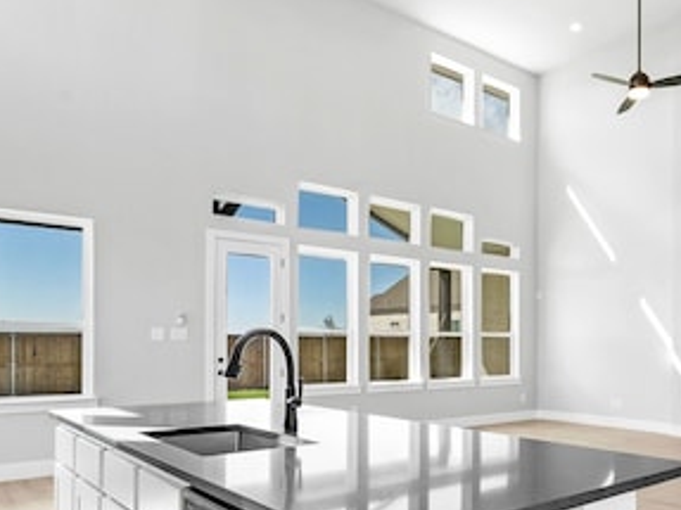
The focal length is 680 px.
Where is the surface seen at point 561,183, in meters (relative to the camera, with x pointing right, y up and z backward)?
(3.18, 1.00, -9.41)

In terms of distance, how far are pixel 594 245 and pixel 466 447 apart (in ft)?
25.2

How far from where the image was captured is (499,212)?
30.7 ft

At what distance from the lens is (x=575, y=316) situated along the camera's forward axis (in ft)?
29.2

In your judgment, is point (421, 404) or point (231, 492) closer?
point (231, 492)

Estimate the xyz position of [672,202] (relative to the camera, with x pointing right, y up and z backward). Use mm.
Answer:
(4053, 640, -7783)

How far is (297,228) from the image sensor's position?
7472 mm

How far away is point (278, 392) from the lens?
24.4ft

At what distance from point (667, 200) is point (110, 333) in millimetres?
6343

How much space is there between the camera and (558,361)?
9.12 meters

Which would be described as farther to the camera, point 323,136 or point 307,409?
point 323,136

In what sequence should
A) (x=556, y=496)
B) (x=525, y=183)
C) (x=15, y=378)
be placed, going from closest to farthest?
(x=556, y=496), (x=15, y=378), (x=525, y=183)

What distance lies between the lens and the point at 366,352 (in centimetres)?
791

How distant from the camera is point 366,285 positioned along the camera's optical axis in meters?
7.98

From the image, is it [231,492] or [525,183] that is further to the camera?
[525,183]

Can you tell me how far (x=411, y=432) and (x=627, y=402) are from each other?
706 cm

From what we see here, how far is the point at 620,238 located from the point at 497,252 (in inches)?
68.8

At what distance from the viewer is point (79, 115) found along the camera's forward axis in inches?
248

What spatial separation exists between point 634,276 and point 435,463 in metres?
7.50

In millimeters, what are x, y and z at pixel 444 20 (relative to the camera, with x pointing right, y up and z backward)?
(1360, 2860, -8636)

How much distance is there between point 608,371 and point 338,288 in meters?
3.72

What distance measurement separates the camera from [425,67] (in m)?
8.81

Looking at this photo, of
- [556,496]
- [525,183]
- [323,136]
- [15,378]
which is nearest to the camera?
[556,496]
